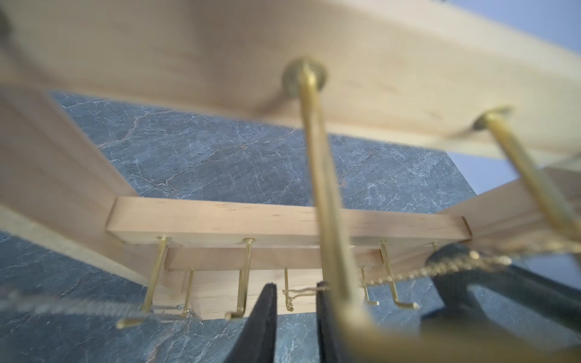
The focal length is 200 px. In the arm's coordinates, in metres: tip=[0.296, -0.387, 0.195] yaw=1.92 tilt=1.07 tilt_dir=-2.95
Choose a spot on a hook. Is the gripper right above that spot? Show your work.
Hook: at (243, 279)
Going straight down, the gripper lands at: (251, 310)
Error right in the picture ≈ -0.023 m
Error up in the picture ≈ 0.008 m
Picture right, in the arm's axes = (cos(yaw), sin(yaw)) = (cos(1.92), sin(1.92)) = (-0.342, 0.940)
Picture up, in the arm's axes = (-sin(yaw), cos(yaw)) = (-0.940, -0.342)
Move = error right · picture right + error up · picture up = -0.023 · (-0.342, 0.940) + 0.008 · (-0.940, -0.342) = (0.000, -0.024) m
New position = tip + move = (0.296, -0.387) + (0.000, -0.024) = (0.296, -0.411) m
Length of the move = √(0.000² + (-0.024)²) = 0.024 m
Lined up (within 0.02 m)? 0.024 ≥ 0.02, so no
